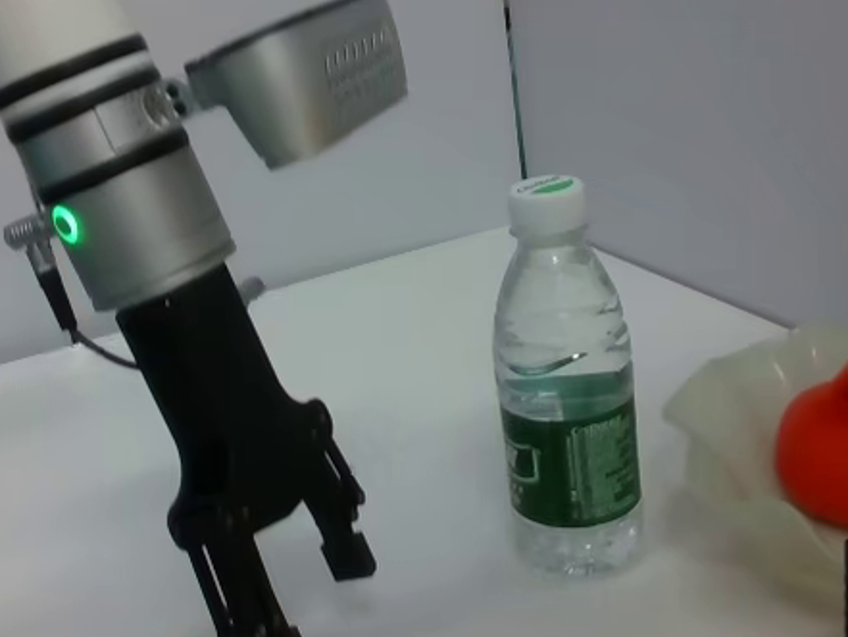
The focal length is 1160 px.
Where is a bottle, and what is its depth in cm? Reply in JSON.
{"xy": [568, 412], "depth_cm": 49.1}
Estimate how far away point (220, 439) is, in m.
0.431
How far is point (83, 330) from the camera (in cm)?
92.3
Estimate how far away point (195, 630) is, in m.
0.532
